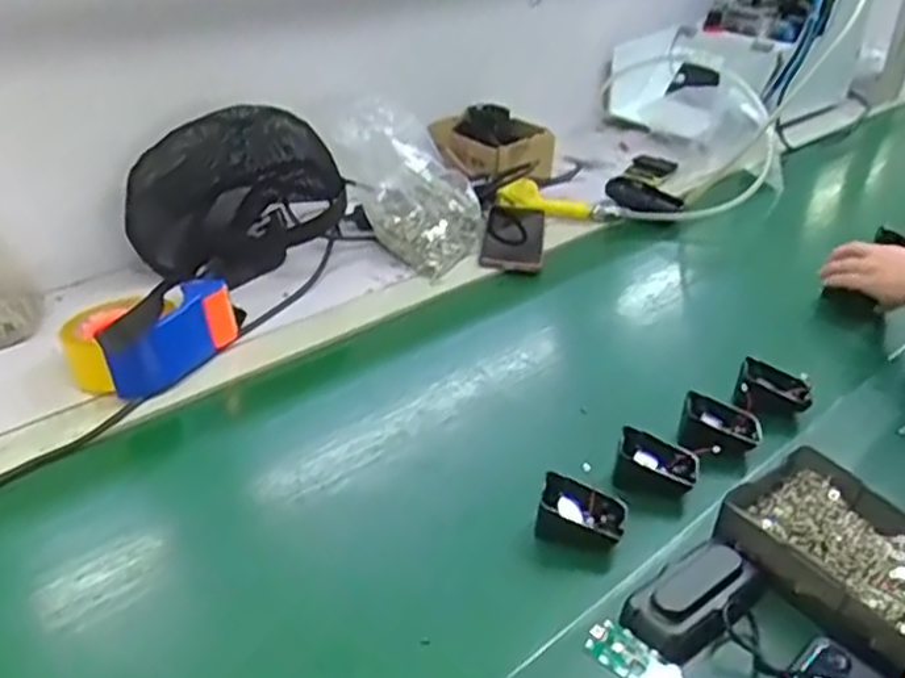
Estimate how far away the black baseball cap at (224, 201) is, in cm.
97.3
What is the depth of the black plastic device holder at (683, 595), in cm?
57.7
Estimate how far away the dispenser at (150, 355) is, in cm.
80.6
